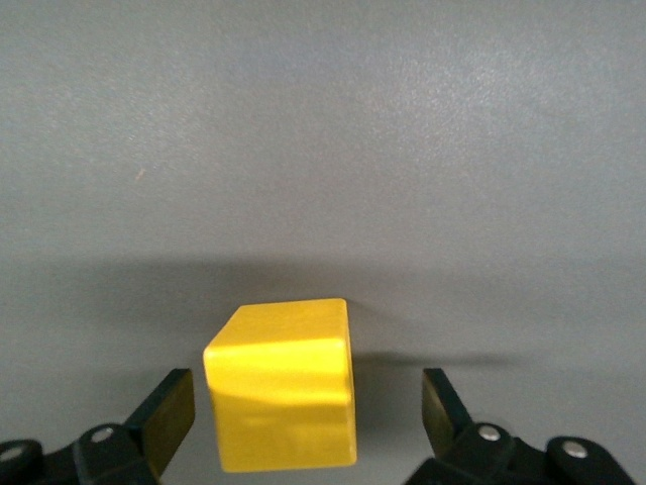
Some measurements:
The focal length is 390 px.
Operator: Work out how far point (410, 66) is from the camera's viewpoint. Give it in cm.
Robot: 16.8
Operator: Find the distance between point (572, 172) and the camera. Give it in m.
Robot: 0.171
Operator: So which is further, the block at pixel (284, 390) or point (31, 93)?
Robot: point (31, 93)
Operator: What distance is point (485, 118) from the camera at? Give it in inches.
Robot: 6.7
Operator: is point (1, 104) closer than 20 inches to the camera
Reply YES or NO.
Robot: YES
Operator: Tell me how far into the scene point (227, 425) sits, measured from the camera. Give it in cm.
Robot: 13.3
